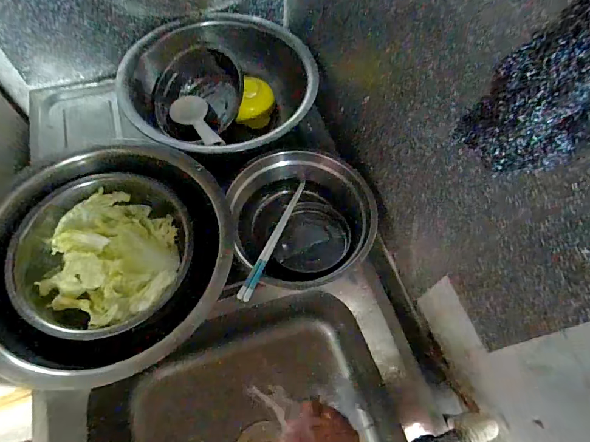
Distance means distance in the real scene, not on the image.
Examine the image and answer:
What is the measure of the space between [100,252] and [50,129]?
0.326 m

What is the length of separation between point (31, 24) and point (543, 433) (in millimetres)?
919

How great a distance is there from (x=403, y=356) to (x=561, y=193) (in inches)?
12.95

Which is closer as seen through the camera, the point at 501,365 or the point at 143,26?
the point at 501,365

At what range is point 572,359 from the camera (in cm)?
27.7

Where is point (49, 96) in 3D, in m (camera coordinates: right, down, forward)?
(-0.469, -0.237, 0.678)

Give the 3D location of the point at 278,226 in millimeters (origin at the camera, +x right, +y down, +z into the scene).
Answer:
(-25, 9, 538)

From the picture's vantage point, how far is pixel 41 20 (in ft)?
2.007

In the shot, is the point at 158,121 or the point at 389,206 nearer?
the point at 389,206

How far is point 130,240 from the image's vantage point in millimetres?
524

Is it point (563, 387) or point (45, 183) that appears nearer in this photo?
point (563, 387)

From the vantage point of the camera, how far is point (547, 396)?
1.030 ft

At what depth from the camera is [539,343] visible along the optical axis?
0.305 metres

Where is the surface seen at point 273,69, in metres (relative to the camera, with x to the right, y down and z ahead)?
(-0.042, -0.290, 0.679)

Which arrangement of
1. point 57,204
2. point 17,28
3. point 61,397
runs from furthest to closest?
point 17,28, point 57,204, point 61,397

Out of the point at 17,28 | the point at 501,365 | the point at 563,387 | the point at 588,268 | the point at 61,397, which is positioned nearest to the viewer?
the point at 588,268

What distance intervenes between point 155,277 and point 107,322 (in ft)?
0.266

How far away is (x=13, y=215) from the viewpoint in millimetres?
476

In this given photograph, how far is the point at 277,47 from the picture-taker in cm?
66.5

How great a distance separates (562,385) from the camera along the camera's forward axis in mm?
291

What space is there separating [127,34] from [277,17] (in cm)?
29.5

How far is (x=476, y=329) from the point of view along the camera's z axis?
393 millimetres

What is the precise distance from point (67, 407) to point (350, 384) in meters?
0.426
